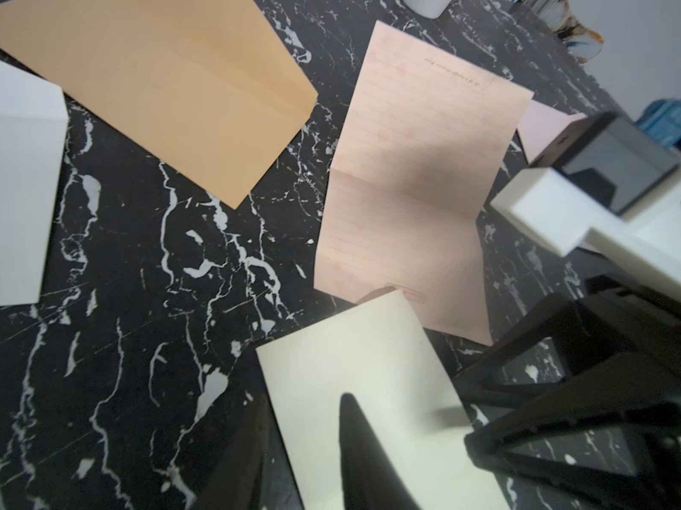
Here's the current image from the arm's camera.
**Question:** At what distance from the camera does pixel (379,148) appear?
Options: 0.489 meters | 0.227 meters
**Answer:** 0.227 meters

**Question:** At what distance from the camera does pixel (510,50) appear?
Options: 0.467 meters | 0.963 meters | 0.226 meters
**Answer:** 0.467 meters

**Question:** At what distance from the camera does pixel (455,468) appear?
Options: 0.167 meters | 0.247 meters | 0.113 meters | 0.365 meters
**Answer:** 0.167 meters

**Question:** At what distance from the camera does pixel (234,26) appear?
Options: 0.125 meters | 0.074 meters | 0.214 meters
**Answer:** 0.214 meters

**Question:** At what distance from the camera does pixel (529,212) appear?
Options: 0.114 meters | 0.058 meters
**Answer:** 0.114 meters

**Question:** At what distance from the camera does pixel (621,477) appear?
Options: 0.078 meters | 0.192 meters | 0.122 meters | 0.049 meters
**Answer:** 0.122 meters

